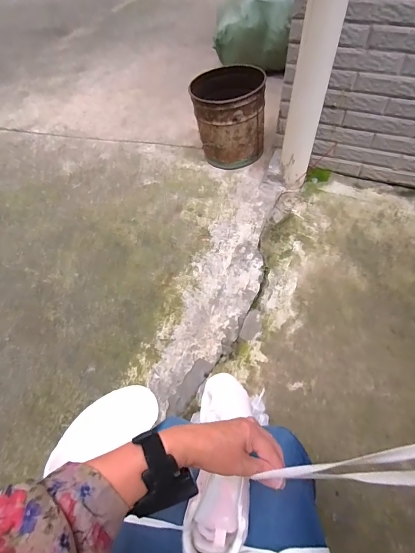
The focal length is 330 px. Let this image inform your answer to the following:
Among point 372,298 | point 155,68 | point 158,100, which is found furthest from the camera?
point 155,68

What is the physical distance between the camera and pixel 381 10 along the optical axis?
1.01 m

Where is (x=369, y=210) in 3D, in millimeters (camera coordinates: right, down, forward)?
(653, -267, 1342)

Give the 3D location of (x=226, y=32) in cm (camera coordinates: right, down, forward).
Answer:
(10.9, -140.8, 192.5)

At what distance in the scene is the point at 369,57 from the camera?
110.8cm

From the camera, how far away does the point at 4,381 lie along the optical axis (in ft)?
3.46

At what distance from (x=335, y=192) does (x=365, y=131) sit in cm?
24.8

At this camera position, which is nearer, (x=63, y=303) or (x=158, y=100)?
(x=63, y=303)

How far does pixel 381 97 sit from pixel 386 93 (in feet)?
0.07

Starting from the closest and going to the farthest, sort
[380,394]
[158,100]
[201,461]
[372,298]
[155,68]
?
[201,461]
[380,394]
[372,298]
[158,100]
[155,68]

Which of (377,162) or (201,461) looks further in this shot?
(377,162)

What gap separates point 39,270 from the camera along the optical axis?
1291mm

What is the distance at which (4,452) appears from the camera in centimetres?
93.8

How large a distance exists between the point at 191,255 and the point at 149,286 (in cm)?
19.9

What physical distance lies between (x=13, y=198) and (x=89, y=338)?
95.7 centimetres

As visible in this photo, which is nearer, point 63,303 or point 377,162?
point 63,303

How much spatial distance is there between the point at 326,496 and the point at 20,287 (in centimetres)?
119.2

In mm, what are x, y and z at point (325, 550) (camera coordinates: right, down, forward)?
(163, 379, 460)

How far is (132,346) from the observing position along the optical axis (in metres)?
1.09

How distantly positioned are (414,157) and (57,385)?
1.53 m

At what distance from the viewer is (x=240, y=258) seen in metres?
1.25

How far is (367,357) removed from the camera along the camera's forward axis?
40.84 inches

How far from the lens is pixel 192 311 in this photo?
1141 mm
